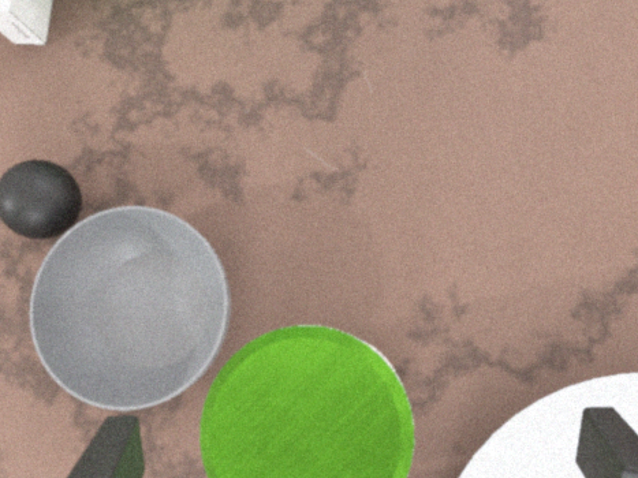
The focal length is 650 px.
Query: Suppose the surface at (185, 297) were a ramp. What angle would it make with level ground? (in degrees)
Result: 0°
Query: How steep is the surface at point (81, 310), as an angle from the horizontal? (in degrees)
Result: 43°
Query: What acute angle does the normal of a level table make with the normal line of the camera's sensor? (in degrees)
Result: 12°
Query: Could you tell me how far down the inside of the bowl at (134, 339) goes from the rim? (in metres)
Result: 0.031 metres
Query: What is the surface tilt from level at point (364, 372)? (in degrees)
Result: 1°
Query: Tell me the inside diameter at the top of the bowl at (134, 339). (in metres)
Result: 0.090 metres
